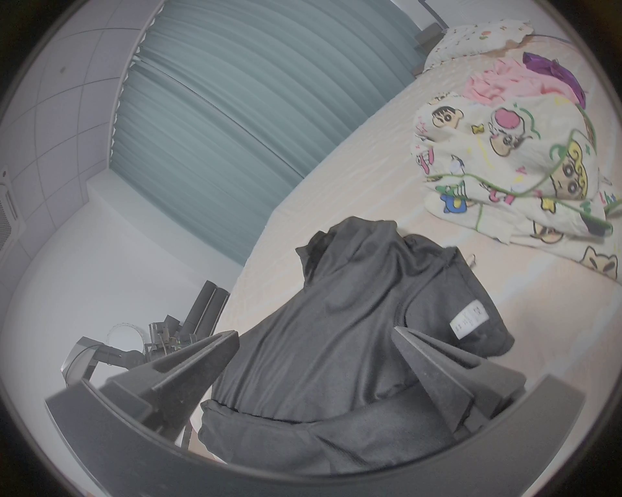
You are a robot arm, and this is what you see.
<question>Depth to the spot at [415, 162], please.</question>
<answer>~27.0 cm</answer>
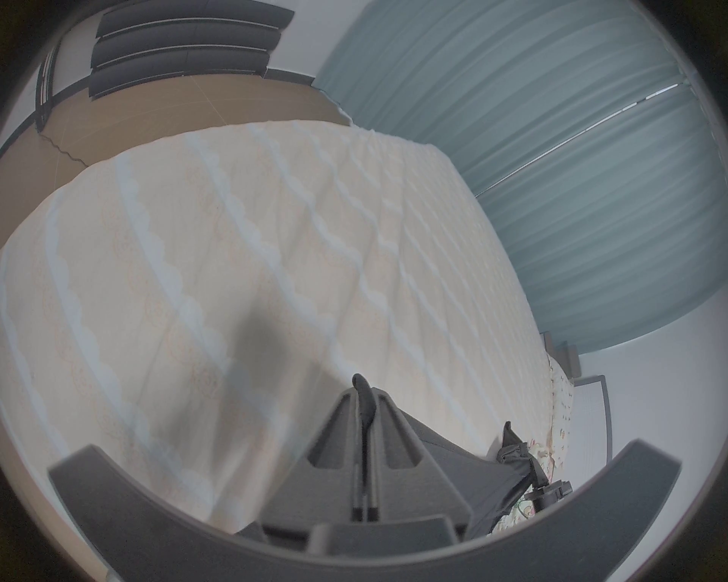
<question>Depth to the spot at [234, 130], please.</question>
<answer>~16.3 cm</answer>
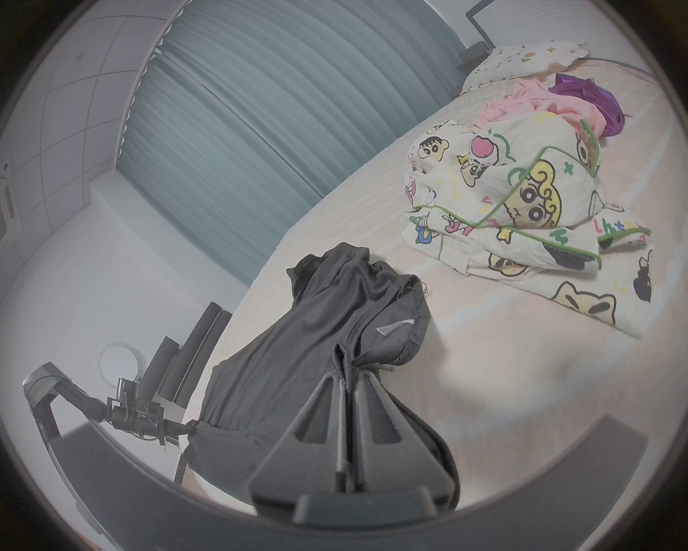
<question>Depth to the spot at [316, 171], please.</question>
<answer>~139.6 cm</answer>
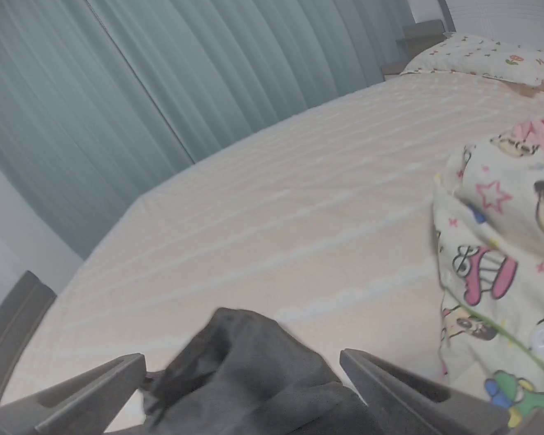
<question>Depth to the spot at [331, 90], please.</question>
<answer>~120.6 cm</answer>
